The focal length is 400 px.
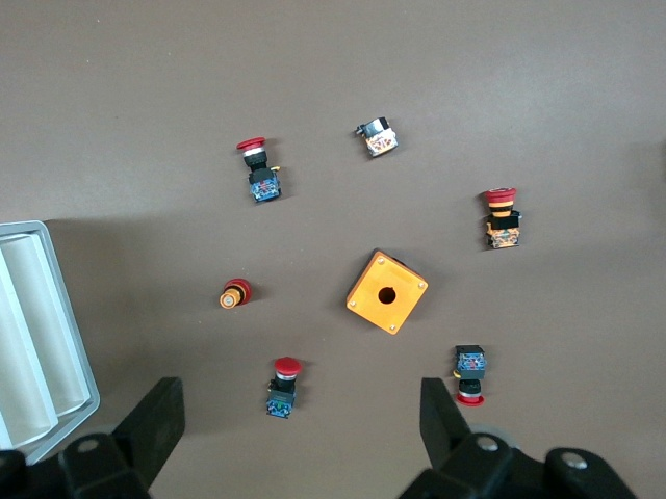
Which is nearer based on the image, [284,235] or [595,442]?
[284,235]

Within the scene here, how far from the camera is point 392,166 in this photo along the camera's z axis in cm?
53.0

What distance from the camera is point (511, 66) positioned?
50.5cm

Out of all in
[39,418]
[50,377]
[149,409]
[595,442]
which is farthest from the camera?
[595,442]

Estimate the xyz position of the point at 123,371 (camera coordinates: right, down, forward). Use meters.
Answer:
(-0.315, 0.174, 0.593)

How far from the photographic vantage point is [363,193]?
53.8 centimetres

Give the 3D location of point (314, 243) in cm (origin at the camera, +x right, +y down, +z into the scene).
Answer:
(-2.9, -1.4, 55.1)

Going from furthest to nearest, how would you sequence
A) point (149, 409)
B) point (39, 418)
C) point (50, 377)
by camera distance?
point (50, 377)
point (39, 418)
point (149, 409)

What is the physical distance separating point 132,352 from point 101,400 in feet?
0.31

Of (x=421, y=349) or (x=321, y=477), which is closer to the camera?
(x=421, y=349)

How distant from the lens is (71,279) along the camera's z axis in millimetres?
571

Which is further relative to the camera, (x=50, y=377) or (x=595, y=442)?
(x=595, y=442)

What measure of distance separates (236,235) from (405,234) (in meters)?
0.23

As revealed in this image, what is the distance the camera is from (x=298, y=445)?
0.60 meters

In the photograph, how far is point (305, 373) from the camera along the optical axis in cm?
58.4

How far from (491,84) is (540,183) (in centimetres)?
14.3

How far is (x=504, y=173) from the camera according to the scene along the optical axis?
1.730 feet

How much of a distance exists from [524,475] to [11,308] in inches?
22.88

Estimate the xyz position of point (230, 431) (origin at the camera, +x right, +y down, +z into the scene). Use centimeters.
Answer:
(-15.9, 26.8, 60.4)

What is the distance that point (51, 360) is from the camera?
54.4 centimetres

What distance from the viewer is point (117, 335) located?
1.913 feet

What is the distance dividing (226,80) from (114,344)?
1.332 feet

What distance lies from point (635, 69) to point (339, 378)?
22.05 inches
